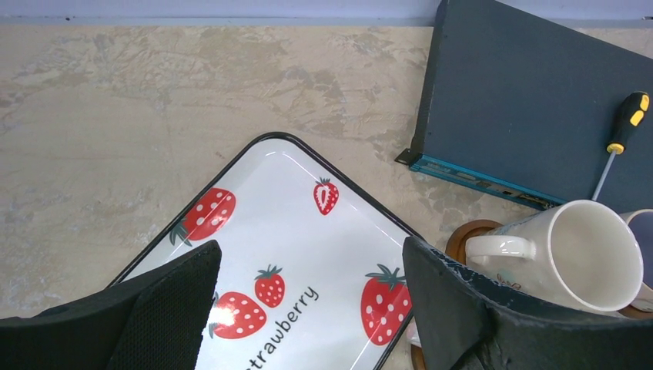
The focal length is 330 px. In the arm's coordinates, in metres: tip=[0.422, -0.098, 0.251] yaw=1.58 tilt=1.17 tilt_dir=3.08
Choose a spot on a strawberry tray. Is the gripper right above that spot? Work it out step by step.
Strawberry tray: at (308, 231)
Going straight down, the gripper lands at: (286, 279)
Offset right in the picture: about 0.022 m
Offset up in the picture: about 0.054 m
Picture right, in the arm's axes = (cos(yaw), sin(yaw)) = (cos(1.58), sin(1.58)) = (-0.009, 1.000)
Picture up, in the arm's axes = (-sin(yaw), cos(yaw)) = (-1.000, -0.009)
Move = offset right * picture right + offset up * picture up = 0.022 * (-0.009, 1.000) + 0.054 * (-1.000, -0.009) = (-0.054, 0.022) m
Goal = tip + move = (0.422, -0.098) + (-0.054, 0.022) = (0.368, -0.076) m
Length of the move = sqrt((-0.054)^2 + 0.022^2) = 0.058 m
Lined up (within 0.02 m)? 0.058 >= 0.02, so no
